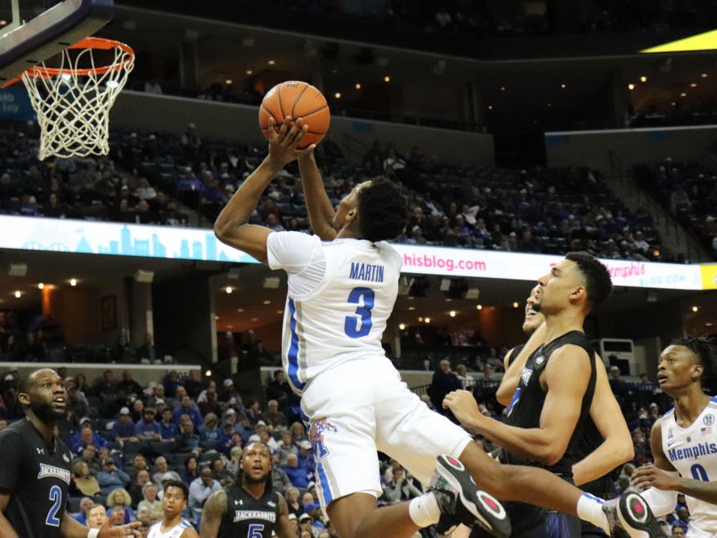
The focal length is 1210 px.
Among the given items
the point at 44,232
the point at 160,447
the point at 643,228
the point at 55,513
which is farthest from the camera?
the point at 643,228

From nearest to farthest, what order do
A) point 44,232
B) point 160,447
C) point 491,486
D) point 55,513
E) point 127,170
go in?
point 491,486 → point 55,513 → point 160,447 → point 44,232 → point 127,170

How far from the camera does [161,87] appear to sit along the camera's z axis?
29014 millimetres

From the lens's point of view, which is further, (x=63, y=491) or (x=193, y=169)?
(x=193, y=169)

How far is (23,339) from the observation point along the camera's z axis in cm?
2604

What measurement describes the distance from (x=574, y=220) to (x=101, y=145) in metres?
17.4

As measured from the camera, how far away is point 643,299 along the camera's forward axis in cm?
3249

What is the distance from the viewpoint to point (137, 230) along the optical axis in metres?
21.6

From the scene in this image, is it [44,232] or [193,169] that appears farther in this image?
[193,169]

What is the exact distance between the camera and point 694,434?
7185mm

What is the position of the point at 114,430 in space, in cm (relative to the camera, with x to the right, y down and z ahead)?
(-349, 232, 1728)

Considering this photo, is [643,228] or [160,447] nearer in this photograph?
[160,447]

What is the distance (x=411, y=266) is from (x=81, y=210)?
6.77m

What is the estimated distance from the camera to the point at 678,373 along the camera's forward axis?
23.9 ft

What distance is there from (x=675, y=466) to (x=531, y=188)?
966 inches

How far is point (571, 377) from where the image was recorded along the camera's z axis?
208 inches

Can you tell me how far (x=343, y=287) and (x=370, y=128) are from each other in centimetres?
2727

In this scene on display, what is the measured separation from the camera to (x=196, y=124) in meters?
29.9

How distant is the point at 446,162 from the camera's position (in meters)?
33.1

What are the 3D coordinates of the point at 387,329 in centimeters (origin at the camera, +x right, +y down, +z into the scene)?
(71, 151, 2985)

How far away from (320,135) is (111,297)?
21.3 metres

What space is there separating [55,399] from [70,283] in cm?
2099

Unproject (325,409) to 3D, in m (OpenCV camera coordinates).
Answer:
(-0.14, 0.61, 5.25)
